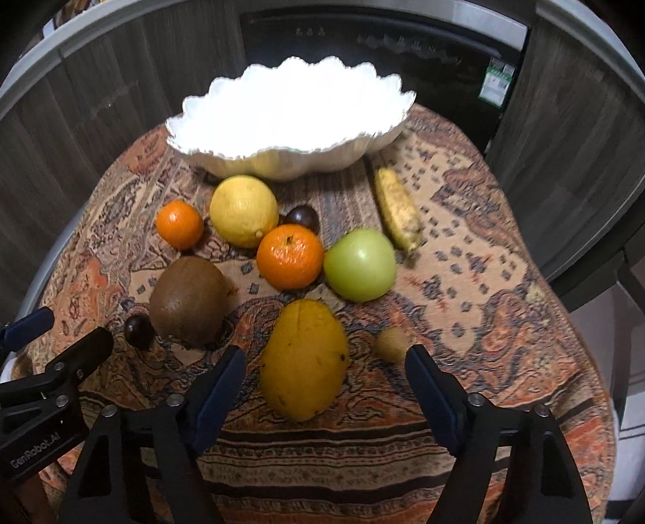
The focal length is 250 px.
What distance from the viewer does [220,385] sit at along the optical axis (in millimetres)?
79

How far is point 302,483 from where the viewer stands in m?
0.112

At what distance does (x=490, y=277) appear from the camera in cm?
18.3

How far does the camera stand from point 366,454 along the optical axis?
120 millimetres

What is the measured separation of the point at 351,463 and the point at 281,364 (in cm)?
7.7

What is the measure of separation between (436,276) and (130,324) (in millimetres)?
245

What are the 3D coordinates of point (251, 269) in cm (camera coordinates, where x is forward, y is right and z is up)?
(19.8, -5.7, -0.6)

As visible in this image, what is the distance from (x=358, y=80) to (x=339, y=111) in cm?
6.1

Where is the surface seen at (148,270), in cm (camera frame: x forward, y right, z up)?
(19.9, -16.4, -0.5)

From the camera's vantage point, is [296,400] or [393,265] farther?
[393,265]

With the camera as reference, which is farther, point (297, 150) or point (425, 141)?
point (425, 141)

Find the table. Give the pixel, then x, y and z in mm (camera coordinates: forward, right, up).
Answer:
[506,284], at (179, 161, -17)

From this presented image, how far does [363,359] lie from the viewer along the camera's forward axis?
0.517ft

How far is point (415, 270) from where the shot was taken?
19.1 centimetres

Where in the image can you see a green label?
(496, 81)

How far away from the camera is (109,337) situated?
11.6 cm

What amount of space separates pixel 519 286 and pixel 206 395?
243 mm

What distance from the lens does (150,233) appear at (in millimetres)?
222
